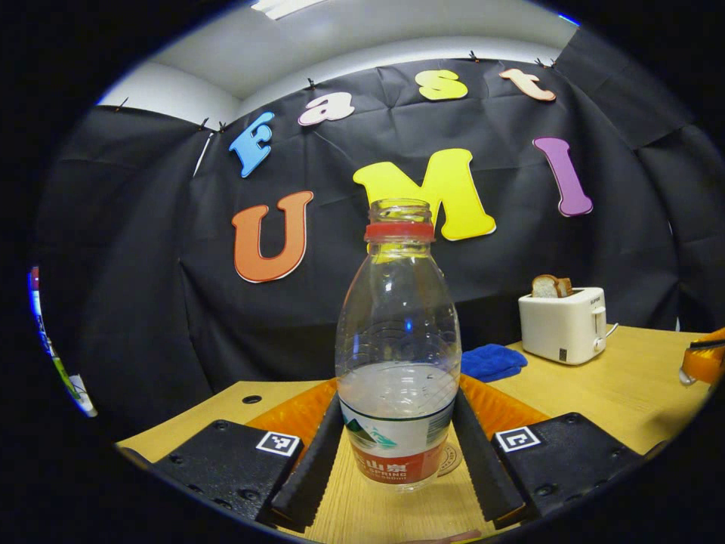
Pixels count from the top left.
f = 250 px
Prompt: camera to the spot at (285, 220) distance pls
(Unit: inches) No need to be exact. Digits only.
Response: 25

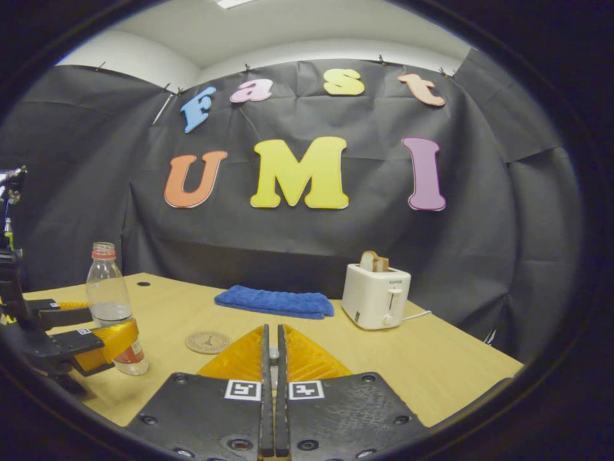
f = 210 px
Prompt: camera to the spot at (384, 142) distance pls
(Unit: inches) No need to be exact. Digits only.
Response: 28

